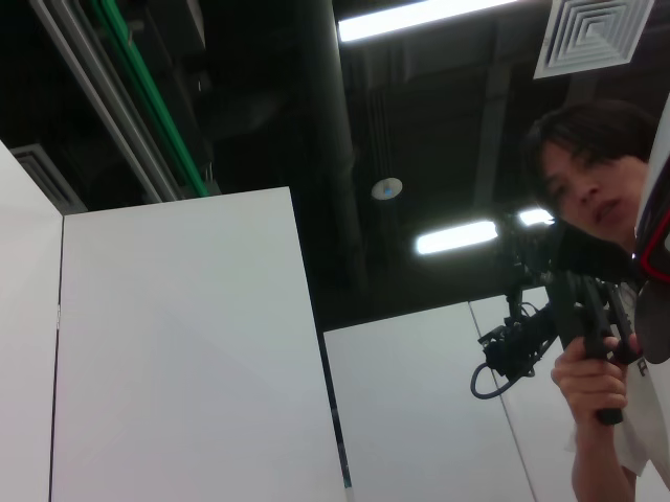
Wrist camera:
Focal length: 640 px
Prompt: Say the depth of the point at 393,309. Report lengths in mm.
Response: 4229 mm.

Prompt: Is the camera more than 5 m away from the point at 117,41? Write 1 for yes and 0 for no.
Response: 0

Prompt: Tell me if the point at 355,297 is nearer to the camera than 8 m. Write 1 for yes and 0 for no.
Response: 1

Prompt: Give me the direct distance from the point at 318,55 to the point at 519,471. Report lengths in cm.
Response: 169.7 cm.

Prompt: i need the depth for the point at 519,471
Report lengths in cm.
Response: 136.1 cm.

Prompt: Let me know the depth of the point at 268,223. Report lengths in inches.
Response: 41.0 in.

